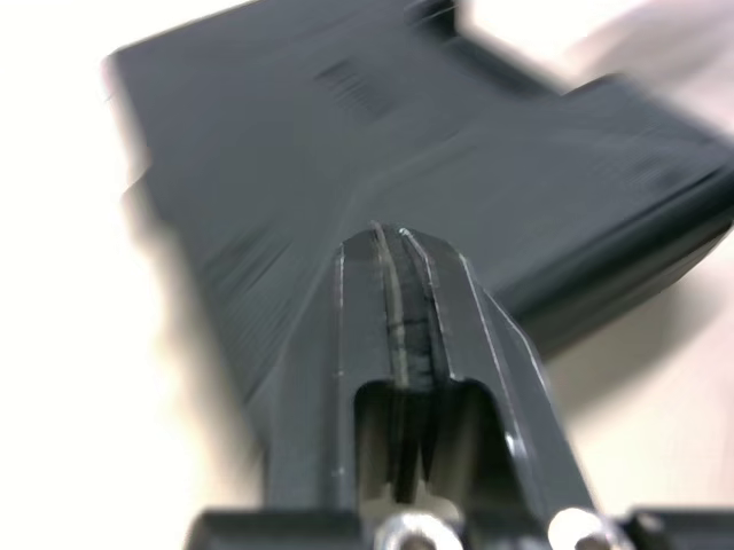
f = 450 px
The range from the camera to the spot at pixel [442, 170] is 5.5 in.
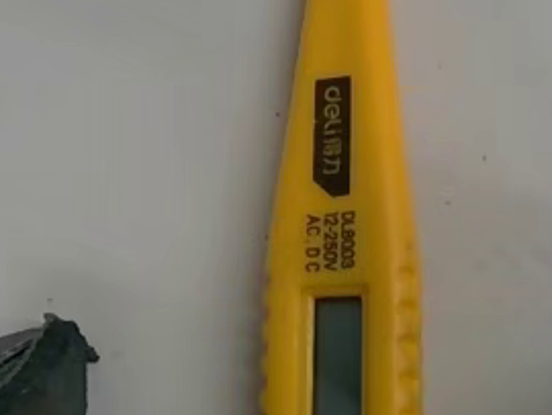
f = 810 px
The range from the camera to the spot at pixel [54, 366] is 3.6 in.
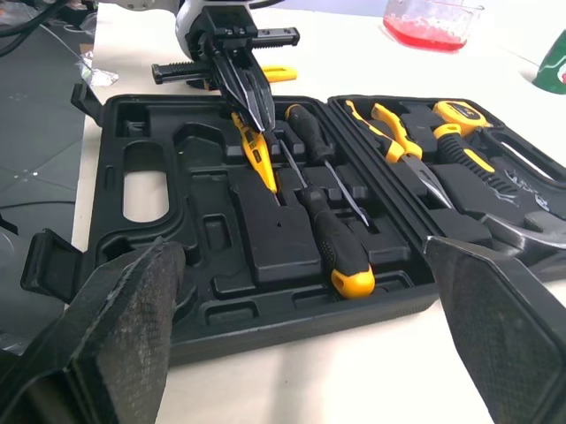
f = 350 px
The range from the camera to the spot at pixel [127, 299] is 2.5 in.
